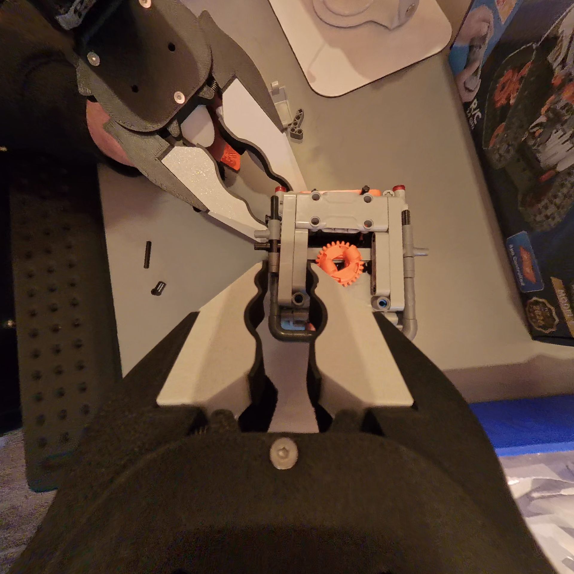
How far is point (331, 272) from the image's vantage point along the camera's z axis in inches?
5.70

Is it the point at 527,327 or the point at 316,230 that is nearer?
the point at 316,230

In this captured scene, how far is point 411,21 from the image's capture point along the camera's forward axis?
0.277 m

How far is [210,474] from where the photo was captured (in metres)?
0.046

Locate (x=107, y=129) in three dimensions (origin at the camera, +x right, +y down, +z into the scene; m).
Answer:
(-0.106, -0.093, 0.142)

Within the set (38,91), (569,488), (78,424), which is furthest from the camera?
(78,424)

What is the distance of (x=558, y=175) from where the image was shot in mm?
175

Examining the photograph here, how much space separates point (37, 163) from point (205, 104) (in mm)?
273

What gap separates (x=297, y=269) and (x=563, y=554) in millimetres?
200

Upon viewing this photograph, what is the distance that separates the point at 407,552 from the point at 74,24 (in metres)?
0.220

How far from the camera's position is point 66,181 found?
10.91 inches

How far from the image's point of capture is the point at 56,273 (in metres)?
0.261

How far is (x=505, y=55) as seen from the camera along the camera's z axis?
0.200 meters

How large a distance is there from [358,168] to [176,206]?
21.0 centimetres

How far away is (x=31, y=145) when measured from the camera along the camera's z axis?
0.236 metres

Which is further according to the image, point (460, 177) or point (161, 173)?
point (460, 177)

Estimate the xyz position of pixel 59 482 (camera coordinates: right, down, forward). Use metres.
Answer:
(-0.217, 0.186, 0.230)
